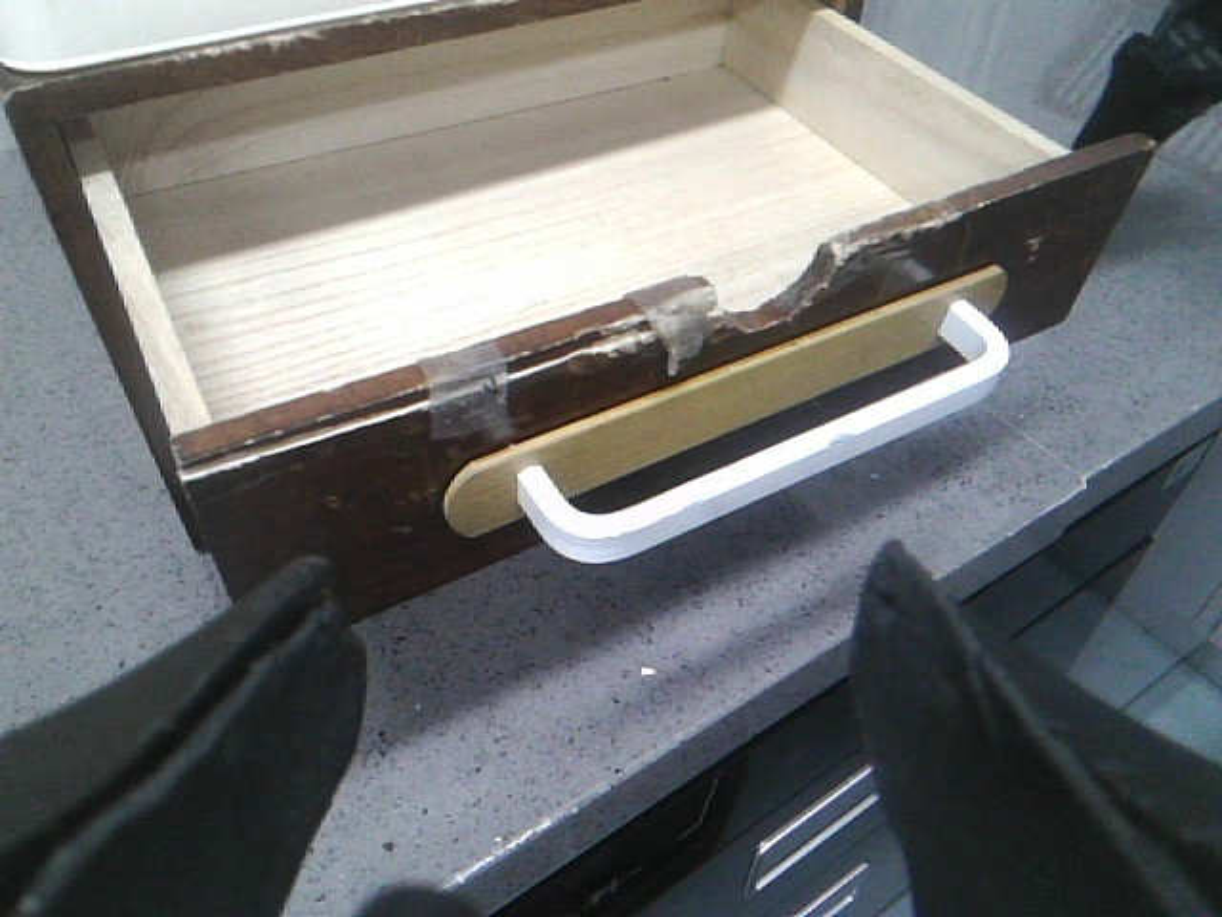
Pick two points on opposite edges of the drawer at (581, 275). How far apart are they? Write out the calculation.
Real size ≈ 35.7 cm
Endpoints: (112, 355), (1134, 183)
Size in the image = √((1134 - 112)² + (355 - 183)²) = 1036 px
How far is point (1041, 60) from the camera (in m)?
0.77
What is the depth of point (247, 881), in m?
0.09
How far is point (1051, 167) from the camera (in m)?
0.30
